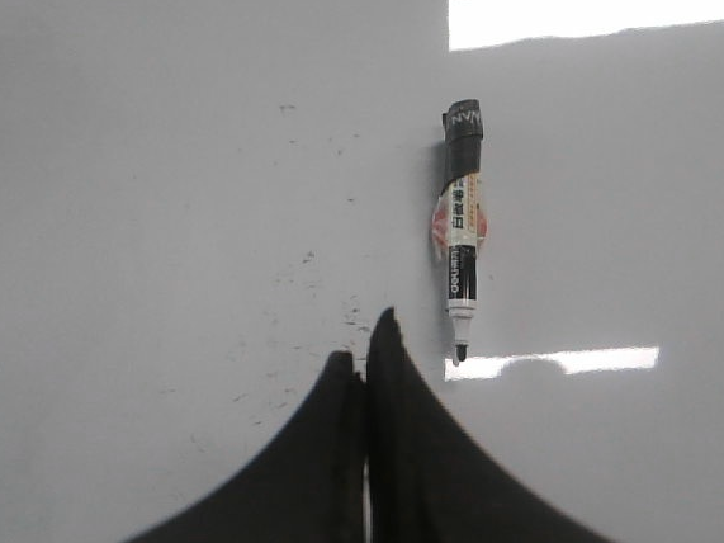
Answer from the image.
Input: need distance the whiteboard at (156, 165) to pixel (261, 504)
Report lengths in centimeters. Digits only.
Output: 32.7
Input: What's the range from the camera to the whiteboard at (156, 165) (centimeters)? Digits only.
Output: 36.5
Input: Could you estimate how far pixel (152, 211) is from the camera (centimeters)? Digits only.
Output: 35.9
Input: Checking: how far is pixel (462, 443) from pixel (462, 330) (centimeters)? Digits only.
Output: 22.8
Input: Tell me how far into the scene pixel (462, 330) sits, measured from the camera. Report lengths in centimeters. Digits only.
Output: 31.2
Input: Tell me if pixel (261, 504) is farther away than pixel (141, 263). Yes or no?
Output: No
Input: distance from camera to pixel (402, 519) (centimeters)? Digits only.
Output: 7.5
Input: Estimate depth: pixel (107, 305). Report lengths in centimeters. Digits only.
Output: 34.9
